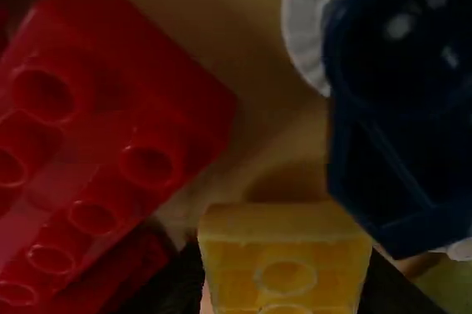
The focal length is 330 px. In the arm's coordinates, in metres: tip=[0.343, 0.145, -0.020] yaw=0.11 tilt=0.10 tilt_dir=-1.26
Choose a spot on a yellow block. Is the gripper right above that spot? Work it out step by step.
Yellow block: pixel (287, 271)
Spot straight below the gripper: (274, 257)
Error right in the image ≈ 0.003 m
Error up in the image ≈ 0.019 m, after correcting for the viewing angle (in raw pixels, the point is below the landing spot)
Image right, in the arm's axes = (cos(yaw), sin(yaw)) = (cos(0.11), sin(0.11)) = (0.994, 0.110)
Image up, in the arm's axes = (-sin(yaw), cos(yaw)) = (-0.110, 0.994)
Move = error right · image right + error up · image up = 0.003 · (0.994, 0.110) + 0.019 · (-0.110, 0.994) = (0.001, 0.019) m
Target = tip + move = (0.343, 0.145) + (0.001, 0.019) = (0.344, 0.164) m
Distance to move = √(0.001² + 0.019²) = 0.019 m
Lined up (within 0.02 m)? 0.019 < 0.02, so yes
